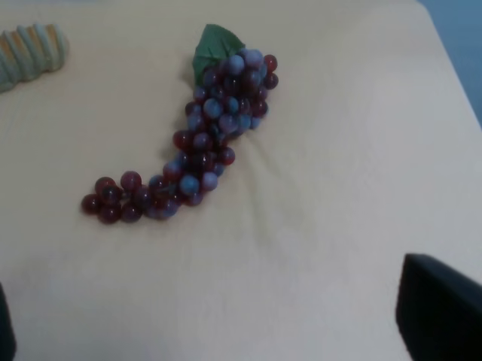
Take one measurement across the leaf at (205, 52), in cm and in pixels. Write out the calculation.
Real span ~ 5.2 cm
Endpoints: (192, 64), (230, 31)
Apparent span = sqrt((230 - 192)**2 + (64 - 31)**2) = 50 px
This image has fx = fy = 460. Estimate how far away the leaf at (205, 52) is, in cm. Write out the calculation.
Distance = focal length * real span / apparent span = 460 * 5.2 / 50 = 47.8 cm
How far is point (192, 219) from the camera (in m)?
0.421
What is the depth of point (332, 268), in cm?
39.7
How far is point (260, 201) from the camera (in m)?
0.432
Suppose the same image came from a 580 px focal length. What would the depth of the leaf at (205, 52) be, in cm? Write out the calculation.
Distance = focal length * real span / apparent span = 580 * 5.2 / 50 = 60.3 cm
